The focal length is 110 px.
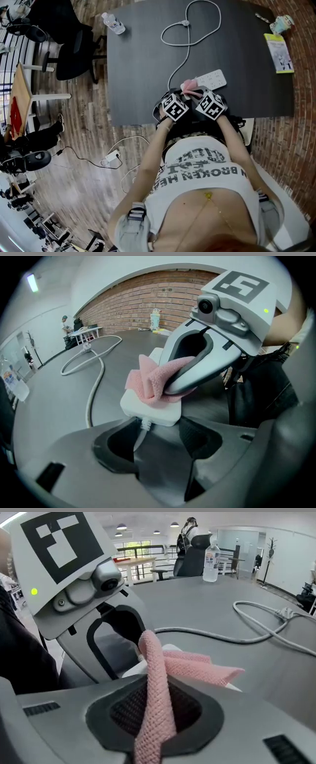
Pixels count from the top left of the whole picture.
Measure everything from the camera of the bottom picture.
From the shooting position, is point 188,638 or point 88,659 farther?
point 188,638

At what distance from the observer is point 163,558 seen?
265.0 centimetres

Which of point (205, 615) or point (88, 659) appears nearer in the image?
point (88, 659)

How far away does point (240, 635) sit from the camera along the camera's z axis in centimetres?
20.0

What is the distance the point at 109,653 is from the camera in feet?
0.620

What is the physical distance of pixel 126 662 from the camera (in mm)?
174

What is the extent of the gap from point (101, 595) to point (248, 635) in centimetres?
27.3

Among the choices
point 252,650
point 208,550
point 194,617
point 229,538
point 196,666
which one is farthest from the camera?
point 229,538

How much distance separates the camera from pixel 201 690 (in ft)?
0.252

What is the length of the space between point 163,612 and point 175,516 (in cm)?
603.3

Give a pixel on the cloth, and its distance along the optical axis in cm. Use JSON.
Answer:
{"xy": [158, 681], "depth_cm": 9.0}

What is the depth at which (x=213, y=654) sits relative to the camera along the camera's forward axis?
0.575 feet

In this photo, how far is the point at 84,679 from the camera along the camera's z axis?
153 mm

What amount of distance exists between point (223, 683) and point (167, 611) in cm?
21.7

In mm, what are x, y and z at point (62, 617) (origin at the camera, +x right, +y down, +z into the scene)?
(-88, -15, 81)

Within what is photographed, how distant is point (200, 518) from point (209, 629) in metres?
6.135

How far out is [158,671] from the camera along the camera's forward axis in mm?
97

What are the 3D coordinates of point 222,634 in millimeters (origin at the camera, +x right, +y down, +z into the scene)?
(132, -4, 206)
